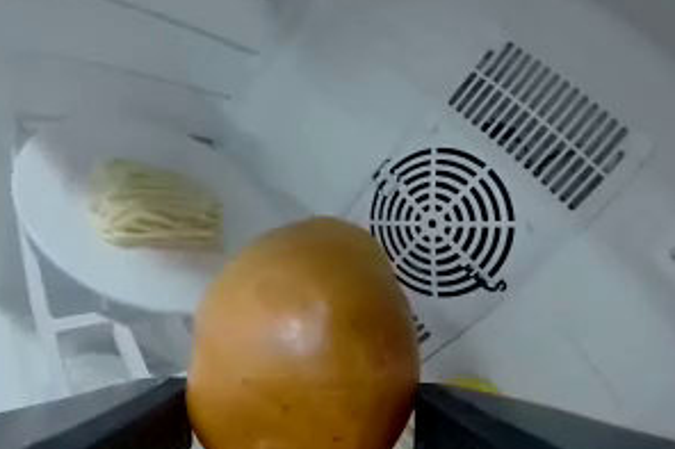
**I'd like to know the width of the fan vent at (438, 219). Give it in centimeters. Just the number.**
7.8

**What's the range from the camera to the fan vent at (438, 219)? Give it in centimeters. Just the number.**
17.1

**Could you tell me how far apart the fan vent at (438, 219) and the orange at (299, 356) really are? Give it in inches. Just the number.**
4.9

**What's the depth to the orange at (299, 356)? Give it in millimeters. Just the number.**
73

